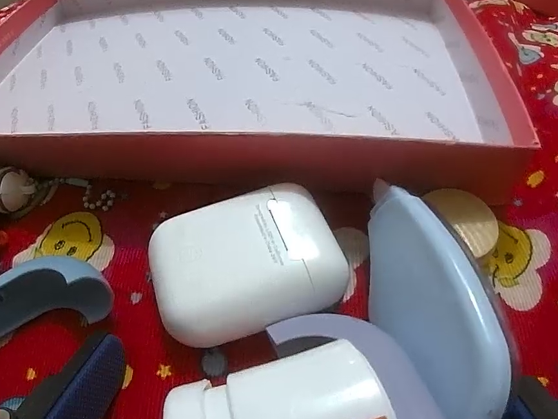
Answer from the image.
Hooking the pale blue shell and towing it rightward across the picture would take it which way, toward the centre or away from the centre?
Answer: Away from the centre.
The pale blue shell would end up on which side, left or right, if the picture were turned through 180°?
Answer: Left.
